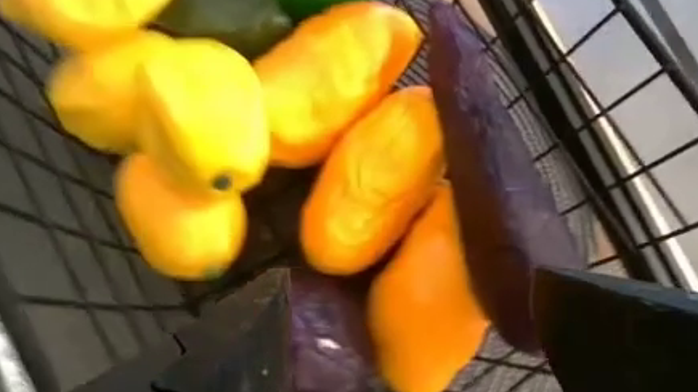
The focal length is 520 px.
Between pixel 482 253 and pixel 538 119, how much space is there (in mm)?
144

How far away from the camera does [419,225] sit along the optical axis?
0.772 ft

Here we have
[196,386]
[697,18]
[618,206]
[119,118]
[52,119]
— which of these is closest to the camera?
[196,386]

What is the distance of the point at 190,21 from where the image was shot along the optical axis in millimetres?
239

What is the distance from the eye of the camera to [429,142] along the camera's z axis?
0.763 ft

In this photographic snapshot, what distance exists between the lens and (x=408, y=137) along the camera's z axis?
23.1 cm

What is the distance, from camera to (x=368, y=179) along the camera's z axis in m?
0.223

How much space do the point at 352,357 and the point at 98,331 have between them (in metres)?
0.116

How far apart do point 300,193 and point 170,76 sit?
0.099m

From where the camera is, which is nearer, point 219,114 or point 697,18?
point 219,114

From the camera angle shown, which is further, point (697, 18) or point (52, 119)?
point (697, 18)

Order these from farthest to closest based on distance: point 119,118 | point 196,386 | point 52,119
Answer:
point 52,119
point 119,118
point 196,386

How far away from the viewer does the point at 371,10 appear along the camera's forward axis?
257 millimetres

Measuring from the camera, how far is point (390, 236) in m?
0.228

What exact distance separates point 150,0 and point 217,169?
88 millimetres

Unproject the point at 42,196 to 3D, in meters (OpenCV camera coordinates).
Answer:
(-0.143, 0.000, 0.246)

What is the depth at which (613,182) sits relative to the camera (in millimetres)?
298

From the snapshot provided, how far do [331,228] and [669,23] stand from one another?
175.2 centimetres

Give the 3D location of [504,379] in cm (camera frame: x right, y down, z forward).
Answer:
(8.0, 9.4, 26.3)

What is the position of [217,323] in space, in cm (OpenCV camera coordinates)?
(-2.0, 1.9, 7.9)

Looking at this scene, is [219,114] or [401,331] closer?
[219,114]

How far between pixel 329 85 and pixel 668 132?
1480 millimetres

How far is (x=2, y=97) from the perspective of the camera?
0.257 m
